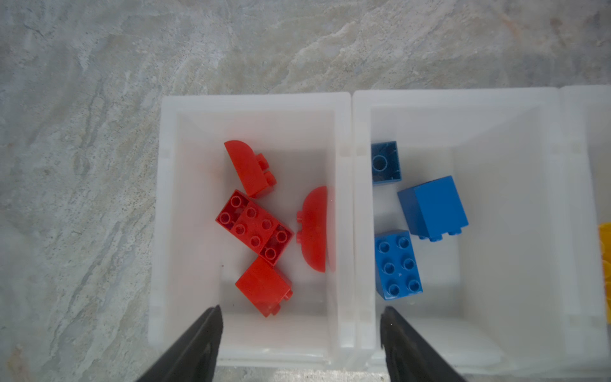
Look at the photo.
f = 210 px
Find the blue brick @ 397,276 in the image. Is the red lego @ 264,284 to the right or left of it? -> Left
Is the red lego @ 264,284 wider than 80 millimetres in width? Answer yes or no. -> No
